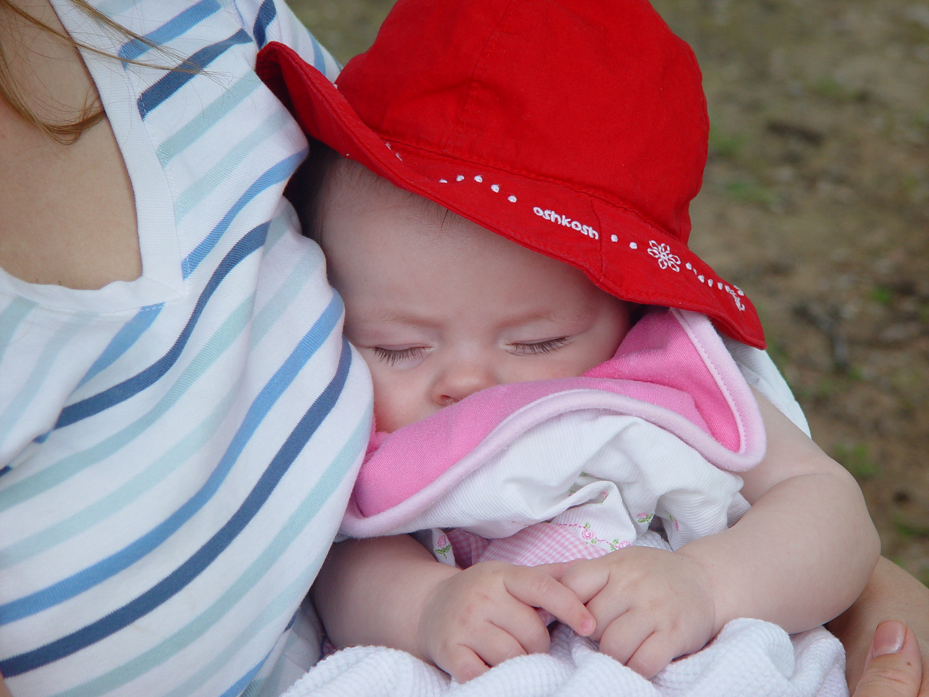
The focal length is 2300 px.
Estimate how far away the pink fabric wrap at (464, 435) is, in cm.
65.3
